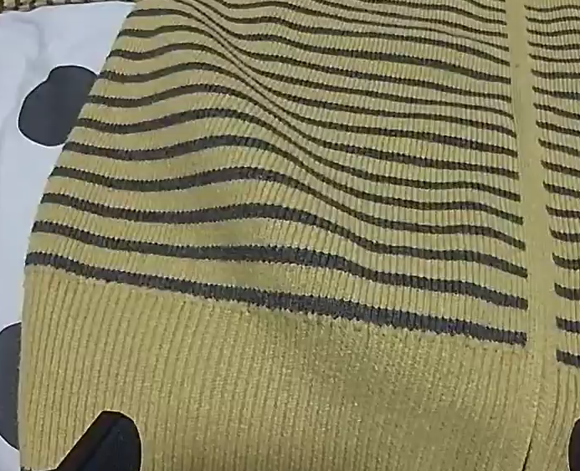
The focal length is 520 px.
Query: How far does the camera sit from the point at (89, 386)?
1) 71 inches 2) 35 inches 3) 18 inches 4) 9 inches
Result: 4)
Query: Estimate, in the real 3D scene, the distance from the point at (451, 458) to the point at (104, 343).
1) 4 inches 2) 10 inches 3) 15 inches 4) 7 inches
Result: 4)
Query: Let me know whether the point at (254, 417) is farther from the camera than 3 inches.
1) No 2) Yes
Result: 2)
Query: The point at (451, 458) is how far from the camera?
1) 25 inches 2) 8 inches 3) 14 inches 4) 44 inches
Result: 2)
